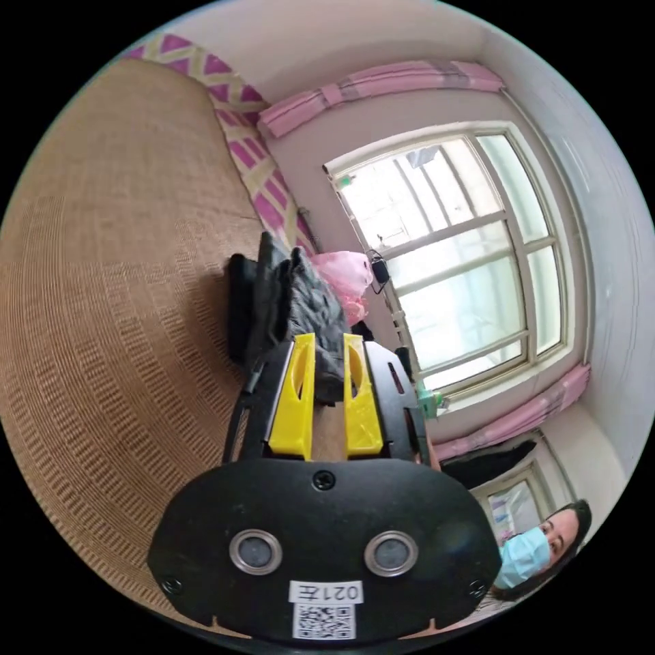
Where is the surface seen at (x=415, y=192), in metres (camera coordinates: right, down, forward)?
(0.748, -1.256, 1.320)

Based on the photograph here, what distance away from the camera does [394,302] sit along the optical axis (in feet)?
5.278

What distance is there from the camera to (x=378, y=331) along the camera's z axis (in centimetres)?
164.9

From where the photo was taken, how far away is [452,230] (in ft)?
4.476

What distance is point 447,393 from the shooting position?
6.271 ft

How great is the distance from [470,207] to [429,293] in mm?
957

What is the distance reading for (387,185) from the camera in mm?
1330

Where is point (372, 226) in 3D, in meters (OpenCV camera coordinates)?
(0.359, -0.934, 1.484)

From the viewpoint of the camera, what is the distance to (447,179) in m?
1.214

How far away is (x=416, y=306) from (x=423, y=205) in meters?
0.933

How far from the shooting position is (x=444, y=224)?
1.376 m

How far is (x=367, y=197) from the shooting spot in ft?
4.537

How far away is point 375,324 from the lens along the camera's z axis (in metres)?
1.626

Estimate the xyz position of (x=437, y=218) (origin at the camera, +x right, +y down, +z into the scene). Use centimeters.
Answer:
(94.9, -103.0, 137.1)
